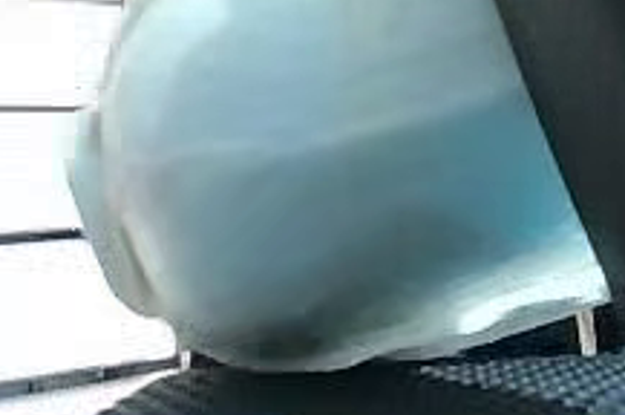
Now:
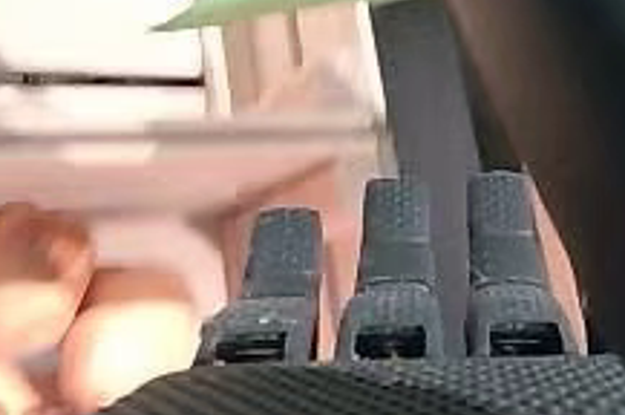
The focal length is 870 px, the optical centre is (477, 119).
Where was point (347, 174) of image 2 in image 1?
out of view
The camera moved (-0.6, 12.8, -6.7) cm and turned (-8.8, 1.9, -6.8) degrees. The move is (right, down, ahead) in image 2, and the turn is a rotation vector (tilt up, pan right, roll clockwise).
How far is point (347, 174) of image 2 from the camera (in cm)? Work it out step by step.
Match in image 1: out of view, so can't triangulate
Estimated depth ≈ 38.0 cm
